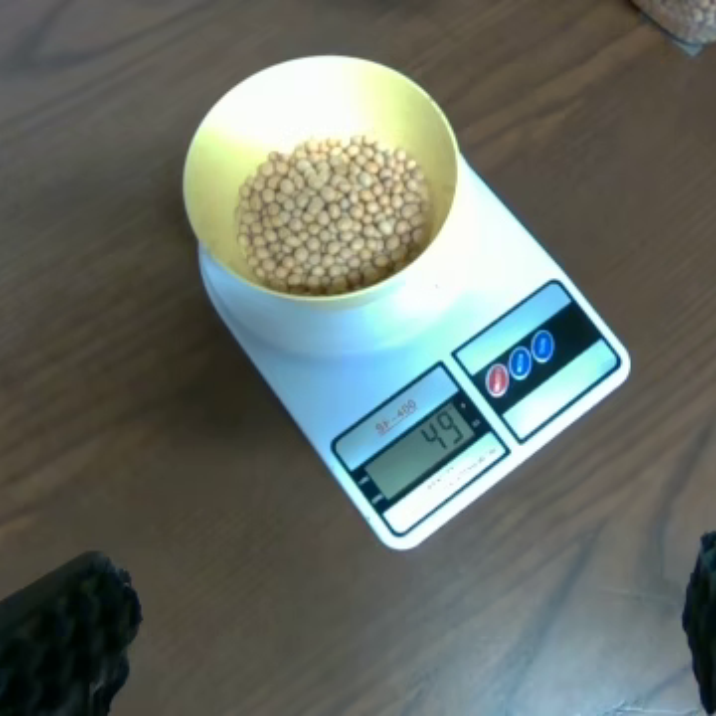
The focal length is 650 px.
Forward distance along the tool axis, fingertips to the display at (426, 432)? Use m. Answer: 0.191 m.
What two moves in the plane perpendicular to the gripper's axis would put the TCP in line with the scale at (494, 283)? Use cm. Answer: 4.3 cm to the right / 3.8 cm down.
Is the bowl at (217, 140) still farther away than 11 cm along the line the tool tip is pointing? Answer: Yes.
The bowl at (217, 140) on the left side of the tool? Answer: Yes.
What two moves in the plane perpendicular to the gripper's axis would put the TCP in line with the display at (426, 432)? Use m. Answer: 0.008 m to the right / 0.095 m down.
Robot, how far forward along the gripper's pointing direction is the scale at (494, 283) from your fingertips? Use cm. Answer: 24.0 cm.
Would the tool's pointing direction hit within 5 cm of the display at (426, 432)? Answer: No.
